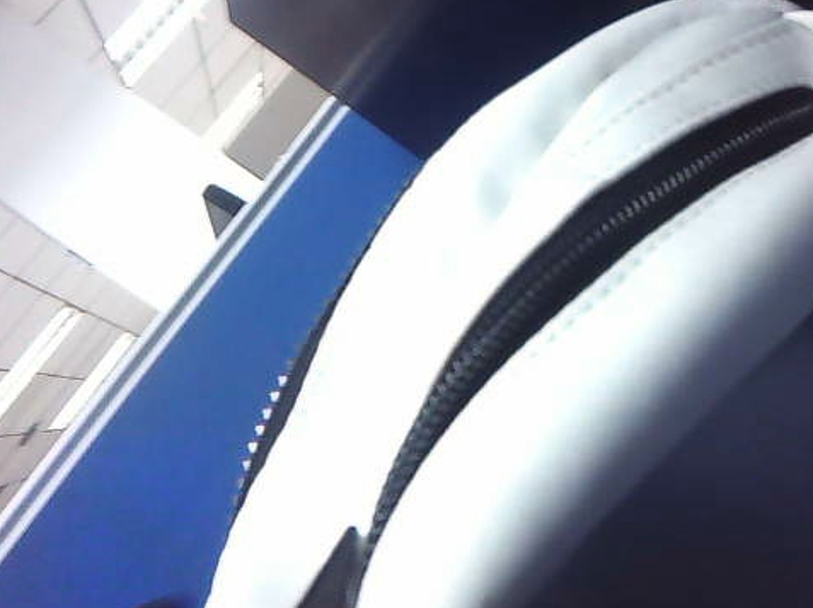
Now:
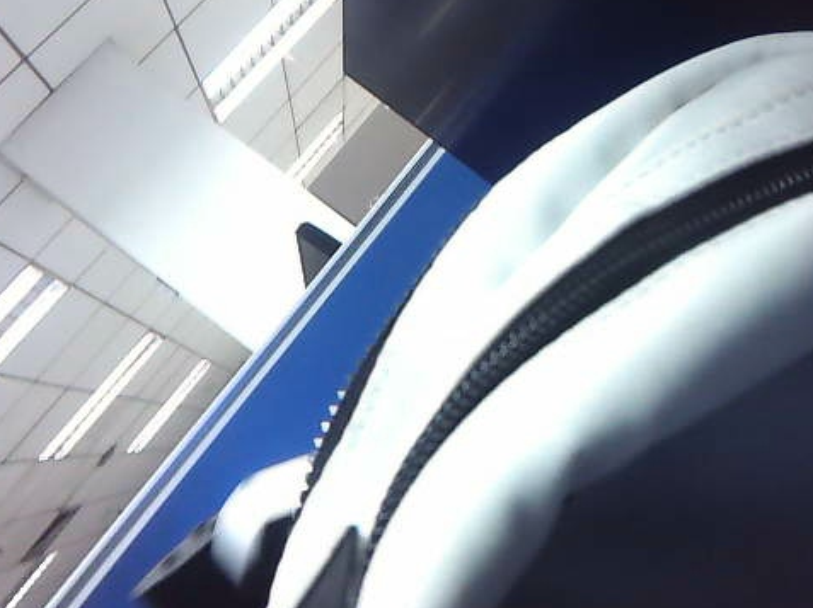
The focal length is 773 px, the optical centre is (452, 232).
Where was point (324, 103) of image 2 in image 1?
[241, 63]
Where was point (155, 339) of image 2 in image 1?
[73, 314]
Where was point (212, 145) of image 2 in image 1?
[120, 109]
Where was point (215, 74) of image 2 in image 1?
[119, 33]
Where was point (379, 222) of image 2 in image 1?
[284, 180]
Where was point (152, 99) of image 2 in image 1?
[52, 61]
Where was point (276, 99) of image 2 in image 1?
[189, 60]
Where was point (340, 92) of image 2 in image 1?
[256, 52]
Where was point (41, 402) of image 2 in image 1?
out of view
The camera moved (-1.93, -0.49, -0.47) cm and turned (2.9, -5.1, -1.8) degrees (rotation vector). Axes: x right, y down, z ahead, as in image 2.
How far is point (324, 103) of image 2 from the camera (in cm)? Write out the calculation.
Same point in image 1: (241, 63)
Lens distortion: small
With the camera's turn undone = (241, 63) rotated by (-2.9, 5.1, 1.8) degrees = (320, 101)
Shift in x = 320 - 324 = -4 px, too small to triangulate
Estimated depth ~ 422.8 cm
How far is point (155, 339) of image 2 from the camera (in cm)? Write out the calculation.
Same point in image 1: (73, 314)
Lens distortion: small
With the camera's turn undone = (73, 314) rotated by (-2.9, 5.1, 1.8) degrees = (150, 339)
Shift in x = 150 - 155 = -5 px, too small to triangulate
Estimated depth ~ 430.6 cm
